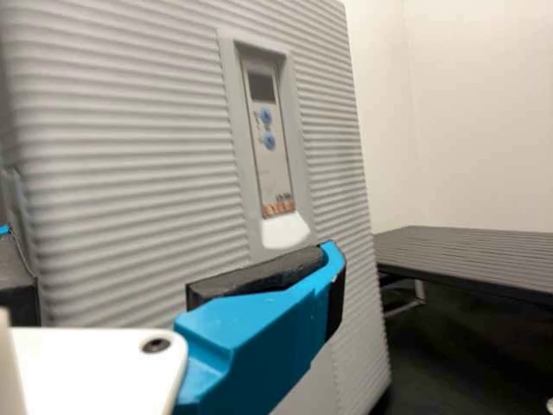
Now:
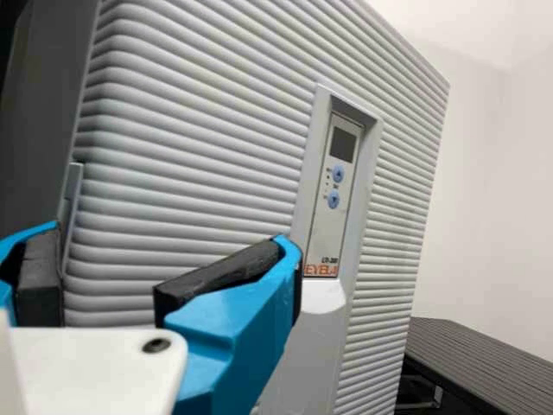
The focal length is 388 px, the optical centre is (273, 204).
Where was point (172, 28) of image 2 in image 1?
[57, 13]
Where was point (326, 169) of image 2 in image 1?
[253, 115]
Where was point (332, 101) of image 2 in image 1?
[237, 47]
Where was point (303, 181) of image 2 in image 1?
[235, 132]
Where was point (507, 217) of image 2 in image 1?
[436, 119]
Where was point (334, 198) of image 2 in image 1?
[269, 139]
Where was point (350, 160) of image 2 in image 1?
[273, 100]
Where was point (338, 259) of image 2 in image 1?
[291, 194]
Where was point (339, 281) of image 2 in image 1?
[298, 213]
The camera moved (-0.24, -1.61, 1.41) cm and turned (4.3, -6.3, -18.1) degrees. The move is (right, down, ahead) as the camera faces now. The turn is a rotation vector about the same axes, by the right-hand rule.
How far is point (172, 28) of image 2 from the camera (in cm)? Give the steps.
Same point in image 1: (57, 13)
Lens distortion: small
With the camera's turn undone = (57, 13) rotated by (-4.3, 6.3, 18.1) degrees = (175, 9)
Disparity in y = 9 - 28 = -19 px
Pixels from centre = 9 - 204 = -195 px
Depth = (focal length × move down - pixels from centre × move ahead) / disparity = (388 × (-1.61) - (-195) × 1.41) / (-19) = (-624.68 - (-274.95)) / (-19) = -349.73 / (-19) = 18.4 cm
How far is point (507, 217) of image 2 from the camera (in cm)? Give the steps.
Same point in image 1: (436, 119)
Lens distortion: small
With the camera's turn undone = (436, 119) rotated by (-4.3, 6.3, 18.1) degrees = (502, 209)
Disparity in y = 209 - 217 = -8 px, too small to triangulate
Estimated depth ≈ 86.5 cm
